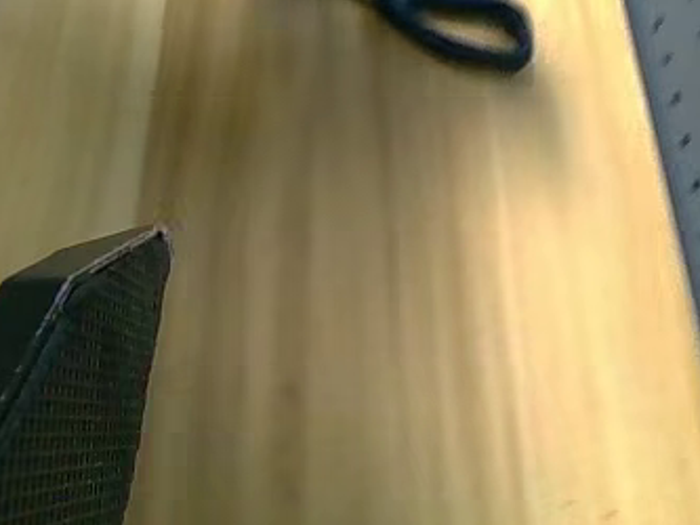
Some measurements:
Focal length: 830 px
camera to the point at <194, 110> distance pls
Answer in metres. Answer in JSON.
=> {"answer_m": 0.274}
please estimate depth for the point at <457, 80>
Answer in metres. Answer in JSON.
=> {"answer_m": 0.339}
Tell me the distance between the point at <457, 80> and the point at <682, 402>. Answer in metres. Answer in JSON.
=> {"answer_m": 0.156}
need distance the point at <194, 110> to the point at <83, 137>
Answer in metres. Answer in JSON.
=> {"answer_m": 0.039}
Estimate the distance between the camera and the point at <83, 137>. Answer in metres. Answer in JSON.
=> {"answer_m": 0.251}
What depth would a depth sensor at the camera report for the point at <696, 108>? Answer in metres. Answer in JSON.
=> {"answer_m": 0.370}
How far would I have to move to get from the point at <696, 108> to the point at <167, 429> in a straight line? Answer in metres. Answer in JSON.
=> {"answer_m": 0.278}
